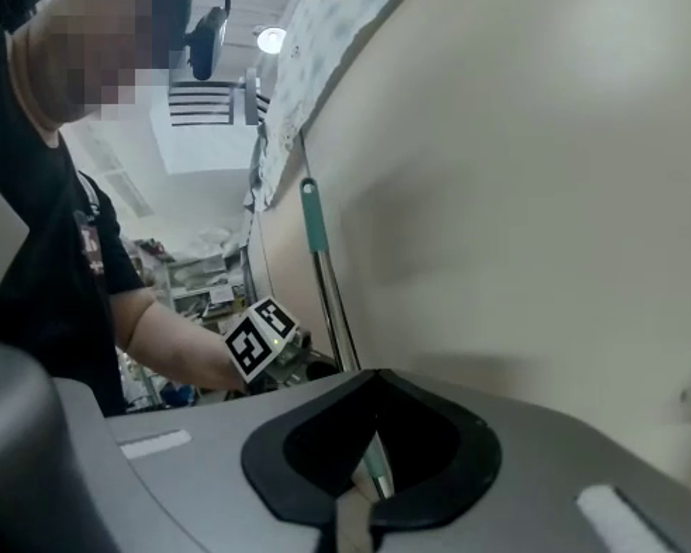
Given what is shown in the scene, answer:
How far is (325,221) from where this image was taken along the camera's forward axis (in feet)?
1.270

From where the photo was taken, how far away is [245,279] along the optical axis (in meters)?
1.945

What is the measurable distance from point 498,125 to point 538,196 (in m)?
0.059

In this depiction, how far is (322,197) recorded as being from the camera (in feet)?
1.232

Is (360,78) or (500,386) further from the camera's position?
(360,78)

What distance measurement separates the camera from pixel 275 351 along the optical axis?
8.67 inches

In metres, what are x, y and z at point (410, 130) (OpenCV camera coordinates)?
(0.060, -0.145, 0.177)

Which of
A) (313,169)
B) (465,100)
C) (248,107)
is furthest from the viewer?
(248,107)

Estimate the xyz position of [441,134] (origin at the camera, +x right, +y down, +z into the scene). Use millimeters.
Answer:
(80, -124, 151)

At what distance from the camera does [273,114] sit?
22.23 inches

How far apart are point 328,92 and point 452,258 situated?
32.5cm

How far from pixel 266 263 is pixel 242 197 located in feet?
6.114

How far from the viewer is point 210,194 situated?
2270 millimetres

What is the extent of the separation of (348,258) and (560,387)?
1.027 feet

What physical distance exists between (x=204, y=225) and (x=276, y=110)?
2.672 m

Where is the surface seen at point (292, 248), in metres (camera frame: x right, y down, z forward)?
(-0.165, -0.086, 0.651)

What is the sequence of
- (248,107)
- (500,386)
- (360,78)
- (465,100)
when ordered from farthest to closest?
1. (248,107)
2. (360,78)
3. (500,386)
4. (465,100)

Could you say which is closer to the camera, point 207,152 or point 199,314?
point 207,152

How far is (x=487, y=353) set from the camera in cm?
16.4

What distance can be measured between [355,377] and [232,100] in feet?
11.471

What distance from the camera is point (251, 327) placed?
9.10 inches

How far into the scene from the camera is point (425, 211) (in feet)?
0.622
